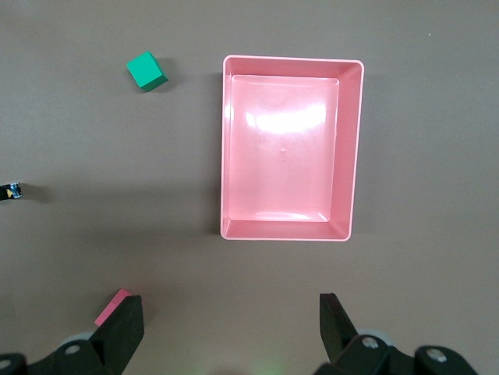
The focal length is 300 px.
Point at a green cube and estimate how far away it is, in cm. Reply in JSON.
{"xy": [144, 68], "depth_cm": 54.9}
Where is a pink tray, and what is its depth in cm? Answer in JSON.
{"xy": [291, 109], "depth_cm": 61.6}
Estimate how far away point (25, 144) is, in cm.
61.3
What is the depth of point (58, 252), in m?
0.651
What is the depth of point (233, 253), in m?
0.661
